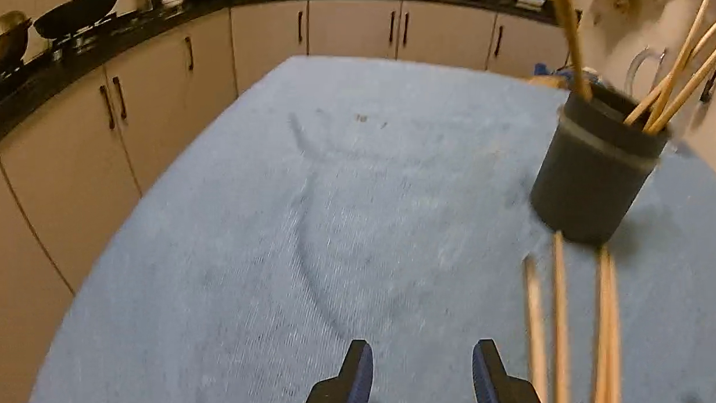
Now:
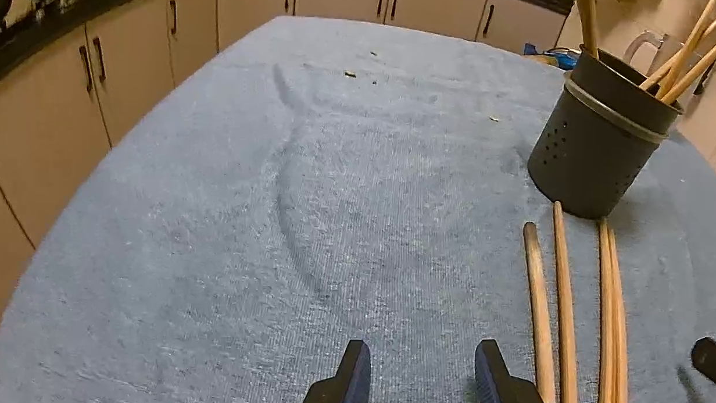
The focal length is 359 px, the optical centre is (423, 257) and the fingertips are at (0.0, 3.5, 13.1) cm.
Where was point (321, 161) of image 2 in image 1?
[337, 206]
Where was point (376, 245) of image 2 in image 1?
[387, 284]
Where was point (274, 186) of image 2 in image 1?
[294, 231]
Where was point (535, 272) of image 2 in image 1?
[533, 302]
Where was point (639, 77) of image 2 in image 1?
[630, 106]
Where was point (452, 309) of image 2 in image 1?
[454, 340]
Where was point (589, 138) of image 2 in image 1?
[584, 169]
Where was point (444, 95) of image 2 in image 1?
[451, 132]
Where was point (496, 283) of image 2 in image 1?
[496, 314]
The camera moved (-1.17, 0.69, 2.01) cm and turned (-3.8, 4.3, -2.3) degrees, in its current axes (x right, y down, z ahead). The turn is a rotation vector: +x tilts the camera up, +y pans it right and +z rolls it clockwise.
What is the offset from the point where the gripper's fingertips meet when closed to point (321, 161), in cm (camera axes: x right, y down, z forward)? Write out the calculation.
Match in image 1: (337, 206)
Lens distortion: too large to triangulate
Estimated depth ≈ 20.6 cm
Right of the camera ≈ -6.2 cm
Down from the camera ≈ -5.9 cm
From the fingertips = (right, down, depth) - fingertips = (-6.2, -5.9, 20.6) - (0.0, 3.5, 13.1) = (-6.2, -9.4, 7.5) cm
Is that point where the fingertips would close? no
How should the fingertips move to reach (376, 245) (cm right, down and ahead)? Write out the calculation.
Match in image 1: (387, 284)
Lens distortion: small
Without the rotation = (387, 284) rotated by (3.8, -4.3, 2.3) degrees = (359, 258)
Shift in x = 359 - 376 = -17 px
Pixels from centre = 359 - 423 = -64 px
Depth = (focal length * move right - pixels from centre * move ahead) / shift = (359 * (-1.17) - (-64) * 2.01) / (-17) = (-420.03 - (-128.64)) / (-17) = -291.39 / (-17) = 17.1 cm
Right of the camera = (x - centre x) * depth / focal length = (376 - 423) * 17.1 / 359 = -2.2 cm
Down from the camera = (y - centre y) * depth / focal length = (245 - 257) * 17.1 / 359 = -0.6 cm
From the fingertips = (right, down, depth) - fingertips = (-2.2, -0.6, 17.1) - (0.0, 3.5, 13.1) = (-2.2, -4.1, 4.0) cm
Is that point where the fingertips would close? no
